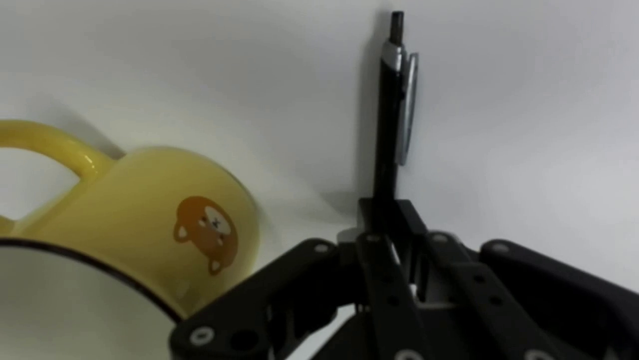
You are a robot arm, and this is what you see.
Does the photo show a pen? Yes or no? yes
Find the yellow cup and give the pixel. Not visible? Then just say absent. x=150, y=200
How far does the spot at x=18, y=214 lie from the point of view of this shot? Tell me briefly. Estimated at 8.2 in.
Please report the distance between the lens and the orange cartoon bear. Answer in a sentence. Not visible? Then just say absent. Its depth is about 5.3 in.
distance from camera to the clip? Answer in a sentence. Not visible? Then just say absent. It's roughly 6.0 in from the lens.
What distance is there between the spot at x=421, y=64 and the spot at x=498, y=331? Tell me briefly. About 4.2 in, straight-line.
